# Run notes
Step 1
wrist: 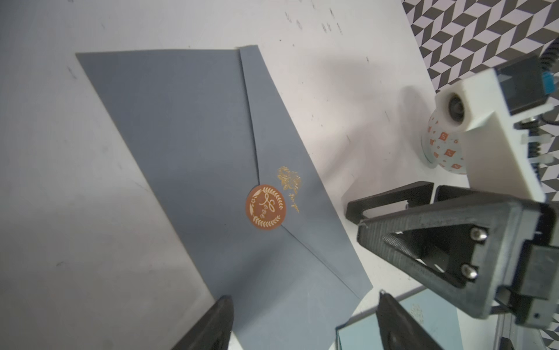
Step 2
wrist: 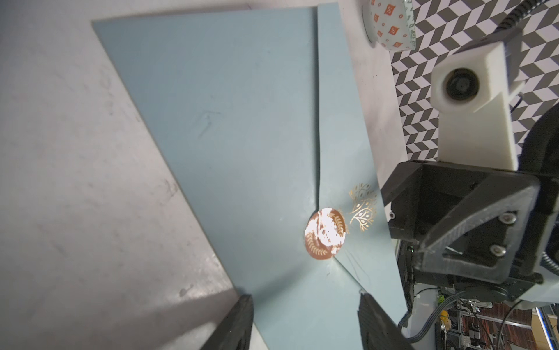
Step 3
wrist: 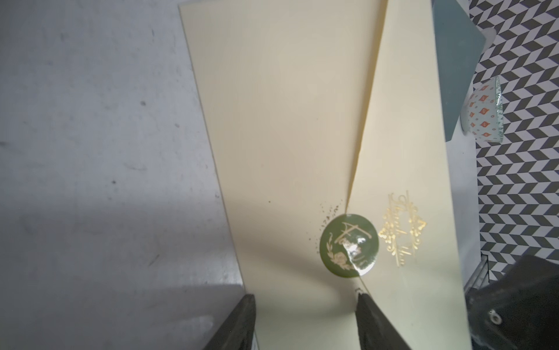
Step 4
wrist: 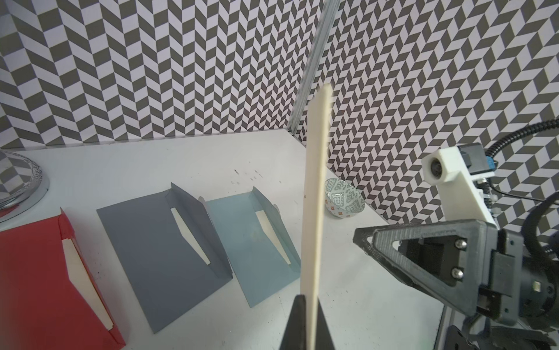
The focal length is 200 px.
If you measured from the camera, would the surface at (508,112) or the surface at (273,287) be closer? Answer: The surface at (273,287)
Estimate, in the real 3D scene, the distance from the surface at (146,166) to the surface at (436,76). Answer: Roughly 70.8 centimetres
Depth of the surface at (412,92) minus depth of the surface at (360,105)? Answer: Roughly -10.2 centimetres
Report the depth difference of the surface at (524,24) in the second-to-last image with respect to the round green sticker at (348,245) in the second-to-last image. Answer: Roughly 38.1 centimetres
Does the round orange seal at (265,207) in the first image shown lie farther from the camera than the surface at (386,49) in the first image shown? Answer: Nope
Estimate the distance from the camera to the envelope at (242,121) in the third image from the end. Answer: Roughly 8.8 centimetres
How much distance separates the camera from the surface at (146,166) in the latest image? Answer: Roughly 42.3 centimetres
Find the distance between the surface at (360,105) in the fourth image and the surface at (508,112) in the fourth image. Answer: Roughly 33.4 centimetres
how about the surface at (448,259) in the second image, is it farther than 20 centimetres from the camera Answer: Nope
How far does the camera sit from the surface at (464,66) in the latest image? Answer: Roughly 44.6 centimetres
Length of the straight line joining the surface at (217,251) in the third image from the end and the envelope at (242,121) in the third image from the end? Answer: Roughly 5.7 centimetres
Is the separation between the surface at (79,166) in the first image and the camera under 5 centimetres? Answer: Nope
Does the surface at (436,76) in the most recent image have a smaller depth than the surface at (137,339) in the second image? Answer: Nope
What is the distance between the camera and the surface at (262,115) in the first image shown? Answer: Roughly 15.8 centimetres
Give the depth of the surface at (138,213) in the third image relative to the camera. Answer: Roughly 7.2 centimetres
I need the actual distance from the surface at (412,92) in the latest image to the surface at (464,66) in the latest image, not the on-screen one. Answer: Roughly 10.8 centimetres
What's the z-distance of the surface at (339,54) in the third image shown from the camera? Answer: Roughly 9.0 centimetres
